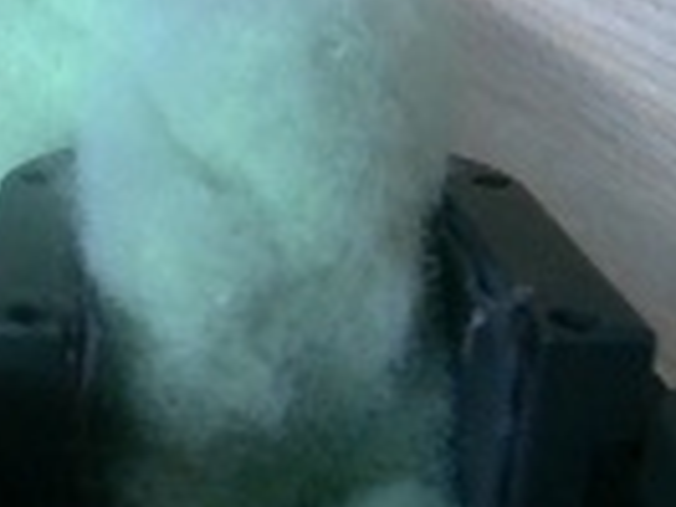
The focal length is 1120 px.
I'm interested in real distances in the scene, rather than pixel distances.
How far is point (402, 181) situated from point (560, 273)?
0.53 inches

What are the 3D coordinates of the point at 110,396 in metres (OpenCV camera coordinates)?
(-0.017, 0.010, 0.079)

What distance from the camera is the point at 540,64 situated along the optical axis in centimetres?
12.8

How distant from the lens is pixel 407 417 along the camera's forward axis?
8.7 centimetres

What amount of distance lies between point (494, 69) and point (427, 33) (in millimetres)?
38

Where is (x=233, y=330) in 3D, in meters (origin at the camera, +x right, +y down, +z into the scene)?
(-0.008, 0.005, 0.079)

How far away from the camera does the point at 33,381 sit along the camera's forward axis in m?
0.070

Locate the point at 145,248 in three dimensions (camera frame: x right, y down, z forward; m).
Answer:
(-0.014, 0.000, 0.078)

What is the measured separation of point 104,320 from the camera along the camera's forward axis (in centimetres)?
7.9

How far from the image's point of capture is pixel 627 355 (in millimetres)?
77

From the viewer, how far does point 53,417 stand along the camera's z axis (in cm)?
7.1

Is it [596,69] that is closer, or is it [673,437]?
[673,437]

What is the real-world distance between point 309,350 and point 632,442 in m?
0.022

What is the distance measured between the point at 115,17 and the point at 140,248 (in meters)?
0.020

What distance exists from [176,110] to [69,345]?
2.0 cm

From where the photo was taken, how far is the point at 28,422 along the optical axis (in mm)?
71

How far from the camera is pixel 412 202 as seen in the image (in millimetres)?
89

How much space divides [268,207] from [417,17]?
0.021 meters

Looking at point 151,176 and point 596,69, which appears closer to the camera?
point 151,176

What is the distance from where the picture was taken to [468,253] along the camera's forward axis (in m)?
0.088
